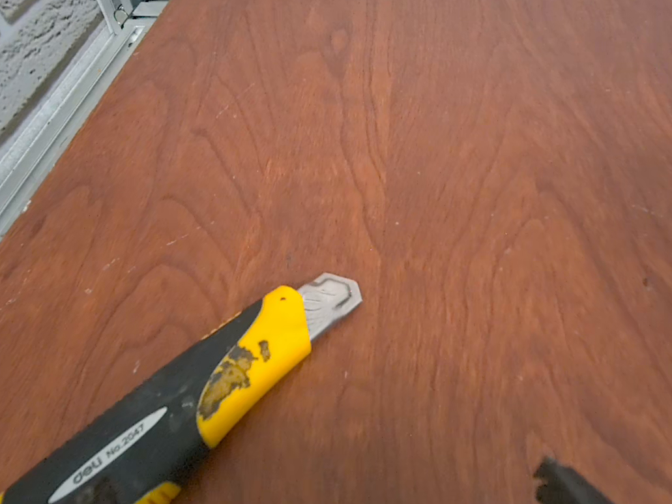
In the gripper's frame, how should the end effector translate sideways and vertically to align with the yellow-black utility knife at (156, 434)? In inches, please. 2.2 in to the left; 1.1 in down
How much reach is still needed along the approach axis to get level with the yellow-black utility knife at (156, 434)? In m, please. 0.036 m
